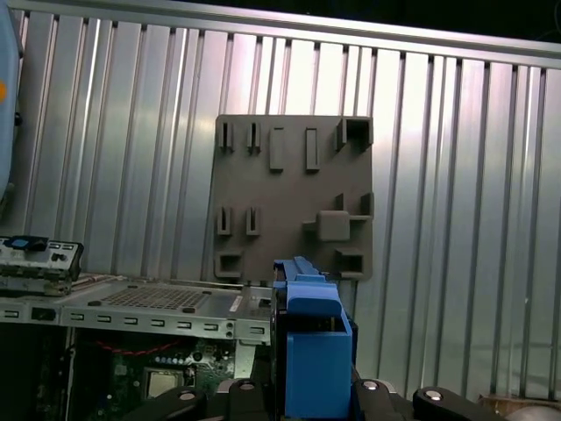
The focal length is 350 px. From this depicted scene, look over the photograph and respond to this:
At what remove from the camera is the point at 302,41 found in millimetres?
474

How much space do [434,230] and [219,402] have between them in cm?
42.9

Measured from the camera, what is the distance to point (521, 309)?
46.5 cm

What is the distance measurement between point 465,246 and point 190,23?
482mm

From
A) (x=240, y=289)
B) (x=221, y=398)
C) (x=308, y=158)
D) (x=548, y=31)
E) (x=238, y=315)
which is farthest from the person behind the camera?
(x=548, y=31)

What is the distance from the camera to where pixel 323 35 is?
474 mm

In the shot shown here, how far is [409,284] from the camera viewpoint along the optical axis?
463 millimetres

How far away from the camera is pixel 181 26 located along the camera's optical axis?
18.58 inches

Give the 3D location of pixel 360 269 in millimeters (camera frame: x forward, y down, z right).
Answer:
(418, 66, 96)

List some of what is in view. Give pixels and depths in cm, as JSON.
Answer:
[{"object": "disk", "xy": [310, 338], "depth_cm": 10.8}]

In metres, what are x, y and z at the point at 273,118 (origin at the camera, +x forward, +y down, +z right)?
(0.457, -0.127, -0.009)

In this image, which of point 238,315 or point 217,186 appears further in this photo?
point 217,186

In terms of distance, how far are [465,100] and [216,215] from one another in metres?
0.37

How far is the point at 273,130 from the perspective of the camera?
0.45 m

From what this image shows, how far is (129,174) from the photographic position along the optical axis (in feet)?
1.51

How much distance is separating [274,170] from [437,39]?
293 mm

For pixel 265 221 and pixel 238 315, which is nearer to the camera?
pixel 238 315

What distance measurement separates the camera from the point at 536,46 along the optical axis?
47.8cm
